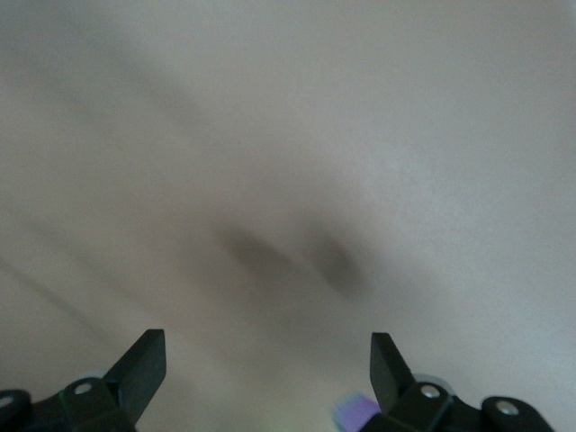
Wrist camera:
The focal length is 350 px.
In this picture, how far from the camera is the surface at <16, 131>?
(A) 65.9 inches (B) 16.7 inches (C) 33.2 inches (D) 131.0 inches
(B) 16.7 inches
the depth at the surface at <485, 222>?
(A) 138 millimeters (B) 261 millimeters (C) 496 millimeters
(C) 496 millimeters
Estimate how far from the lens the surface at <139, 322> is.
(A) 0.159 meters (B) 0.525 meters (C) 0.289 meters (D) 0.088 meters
(B) 0.525 meters
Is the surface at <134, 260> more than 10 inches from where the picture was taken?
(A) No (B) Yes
(B) Yes
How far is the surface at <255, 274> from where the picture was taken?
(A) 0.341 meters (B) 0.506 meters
(B) 0.506 meters
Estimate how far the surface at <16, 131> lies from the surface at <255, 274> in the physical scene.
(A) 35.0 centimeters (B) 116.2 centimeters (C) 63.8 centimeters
(A) 35.0 centimeters
